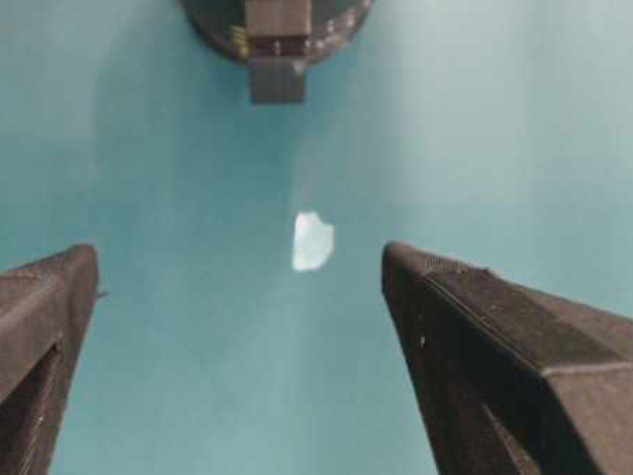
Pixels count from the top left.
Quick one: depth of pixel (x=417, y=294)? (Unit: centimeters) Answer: 14
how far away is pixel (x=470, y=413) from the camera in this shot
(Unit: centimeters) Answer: 14
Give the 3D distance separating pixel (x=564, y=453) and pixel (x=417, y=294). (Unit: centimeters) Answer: 5
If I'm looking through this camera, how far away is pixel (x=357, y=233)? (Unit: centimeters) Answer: 28
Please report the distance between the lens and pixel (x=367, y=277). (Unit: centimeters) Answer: 28
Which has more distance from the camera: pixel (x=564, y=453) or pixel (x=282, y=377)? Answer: pixel (x=282, y=377)
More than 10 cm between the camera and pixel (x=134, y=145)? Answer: yes
